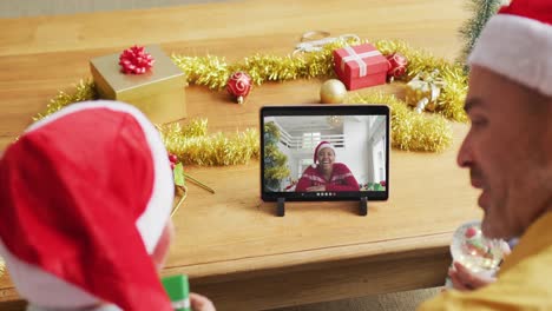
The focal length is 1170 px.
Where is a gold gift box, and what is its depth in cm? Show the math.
Position in the image: (144, 86)
Endpoints: (90, 67), (184, 99)
Span in pixels = sqrt((184 - 90)**2 + (99 - 67)**2) = 99 px
Real span ~ 21.3 cm
Distance = focal length * real span / span in pixels = 1170 * 21.3 / 99 = 251.7 cm
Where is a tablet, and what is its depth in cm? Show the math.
Position in the image: (324, 152)
Endpoints: (261, 153), (388, 151)
Span in pixels = sqrt((388 - 261)**2 + (153 - 151)**2) = 127 px
Real span ~ 25.5 cm
Distance = focal length * real span / span in pixels = 1170 * 25.5 / 127 = 234.9 cm
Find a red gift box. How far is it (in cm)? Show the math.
Position in the image: (360, 66)
Endpoints: (334, 61), (386, 71)
Span in pixels = sqrt((386 - 334)**2 + (71 - 61)**2) = 53 px
Real span ~ 11.9 cm
Distance = focal length * real span / span in pixels = 1170 * 11.9 / 53 = 262.7 cm
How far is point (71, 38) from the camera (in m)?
2.827
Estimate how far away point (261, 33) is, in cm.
286.1
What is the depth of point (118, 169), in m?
1.836
